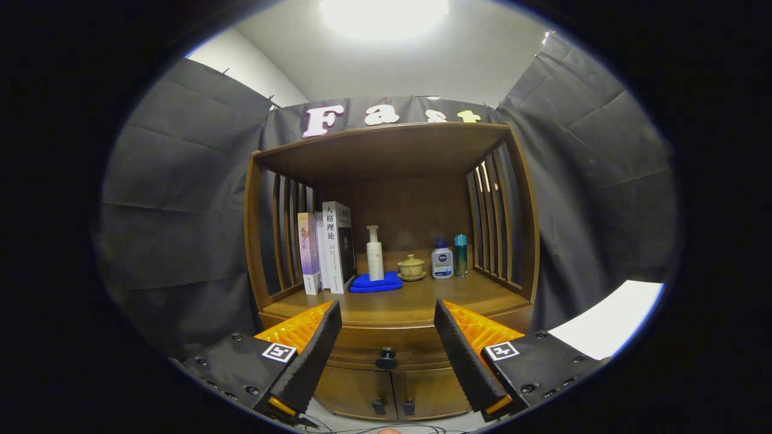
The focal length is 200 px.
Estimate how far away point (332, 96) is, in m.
2.345
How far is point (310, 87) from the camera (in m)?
2.204
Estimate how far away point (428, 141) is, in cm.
37.0
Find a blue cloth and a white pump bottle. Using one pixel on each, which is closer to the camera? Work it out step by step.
Blue cloth: pixel (389, 284), depth ≈ 48.4 cm
White pump bottle: pixel (374, 246), depth ≈ 54.6 cm
Depths: 48.4 < 54.6
Closer to the camera: blue cloth
